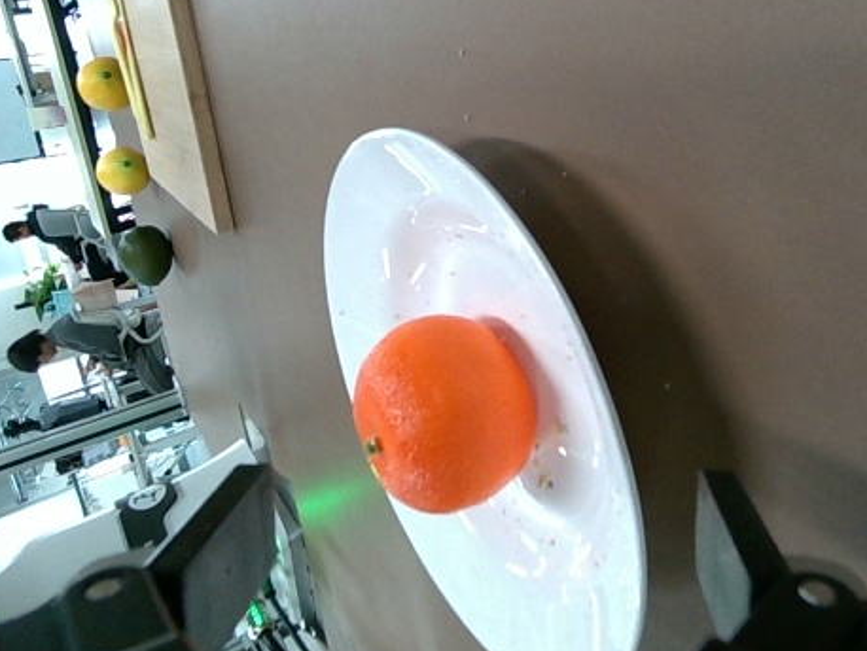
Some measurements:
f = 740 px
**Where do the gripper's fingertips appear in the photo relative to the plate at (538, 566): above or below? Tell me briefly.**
The gripper's fingertips appear above the plate at (538, 566) in the photo.

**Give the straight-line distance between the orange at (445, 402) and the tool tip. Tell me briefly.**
Distance from the fingertips to the orange at (445, 402): 3.8 inches.

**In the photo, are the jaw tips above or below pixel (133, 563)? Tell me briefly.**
The jaw tips appear above pixel (133, 563) in the photo.

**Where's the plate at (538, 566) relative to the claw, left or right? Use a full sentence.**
In the photo, the plate is found to the right of the gripper.

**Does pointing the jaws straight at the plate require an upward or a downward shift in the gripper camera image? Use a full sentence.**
To face the plate head-on, the arm should shift in its camera frame down.

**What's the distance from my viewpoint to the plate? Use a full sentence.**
The plate appears at a camera distance of 11.8 inches.

